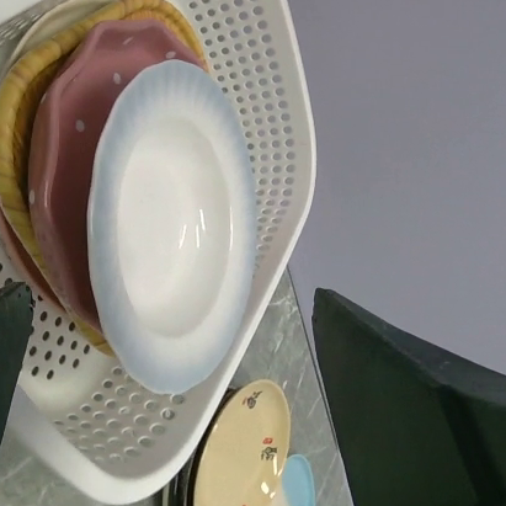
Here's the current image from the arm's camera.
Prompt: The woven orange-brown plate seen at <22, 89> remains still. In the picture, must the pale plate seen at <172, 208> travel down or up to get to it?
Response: up

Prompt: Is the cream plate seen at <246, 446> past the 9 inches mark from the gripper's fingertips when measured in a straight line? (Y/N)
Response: Y

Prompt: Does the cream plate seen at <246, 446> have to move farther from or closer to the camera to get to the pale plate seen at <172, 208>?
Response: closer

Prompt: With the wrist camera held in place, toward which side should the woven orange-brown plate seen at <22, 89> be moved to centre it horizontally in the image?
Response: right

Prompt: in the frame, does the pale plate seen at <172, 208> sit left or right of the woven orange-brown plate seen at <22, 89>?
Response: right

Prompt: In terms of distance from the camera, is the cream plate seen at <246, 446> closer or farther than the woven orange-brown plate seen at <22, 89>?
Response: farther

